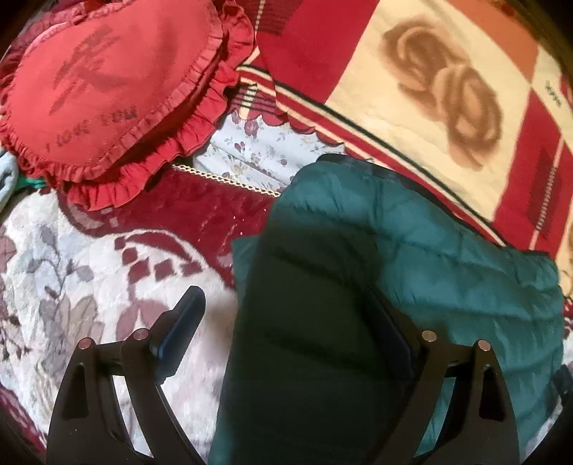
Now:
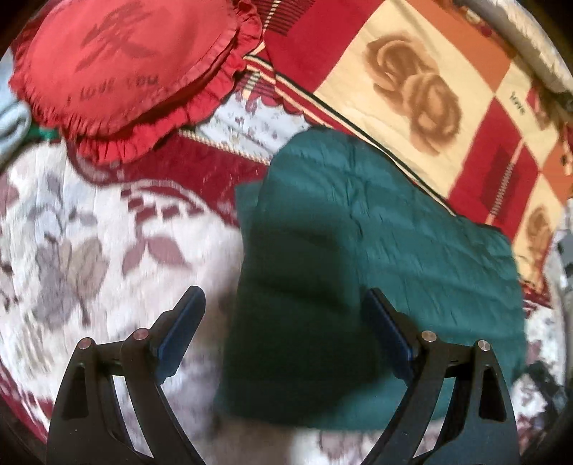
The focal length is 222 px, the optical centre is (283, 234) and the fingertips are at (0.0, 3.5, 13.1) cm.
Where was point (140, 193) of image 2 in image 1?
[134, 243]
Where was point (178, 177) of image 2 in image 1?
[173, 224]
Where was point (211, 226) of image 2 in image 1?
[208, 286]
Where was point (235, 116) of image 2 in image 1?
[234, 141]
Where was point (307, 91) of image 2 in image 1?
[316, 101]
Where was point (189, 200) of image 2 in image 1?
[185, 252]
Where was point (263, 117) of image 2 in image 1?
[267, 139]
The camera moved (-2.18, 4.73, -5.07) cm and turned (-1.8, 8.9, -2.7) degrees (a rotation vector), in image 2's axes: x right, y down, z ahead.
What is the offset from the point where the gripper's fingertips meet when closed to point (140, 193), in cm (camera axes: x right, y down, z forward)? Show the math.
Same point in image 1: (134, 243)
Lens distortion: large, but it mostly cancels out here
Without the rotation = (134, 243) rotated by (1.8, -8.9, 2.7) degrees = (78, 228)
Disparity in x = 78 - 140 = -62 px
Pixels from centre = 78 - 283 = -205 px
Depth = (focal length * move right - pixels from centre * move ahead) / disparity = (222 * (-2.18) - (-205) * (-5.07)) / (-62) = (-483.96 - 1039.35) / (-62) = -1523.31 / (-62) = 24.6 cm
Right of the camera ~ -19.0 cm
Down from the camera ~ -5.4 cm
From the fingertips = (right, down, depth) - fingertips = (-19.0, -5.4, 24.6) - (0.0, 3.5, 13.1) = (-19.0, -8.9, 11.5) cm
If I closed now, would that point be between the fingertips? no
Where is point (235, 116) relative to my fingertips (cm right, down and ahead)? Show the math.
Same point in image 1: (234, 141)
Lens distortion: too large to triangulate
Depth ~ 28.6 cm
Right of the camera ~ -7.1 cm
Down from the camera ~ -17.4 cm
From the fingertips = (right, down, depth) - fingertips = (-7.1, -17.4, 28.6) - (0.0, 3.5, 13.1) = (-7.1, -20.9, 15.5) cm
If I closed now, would that point be between the fingertips? no
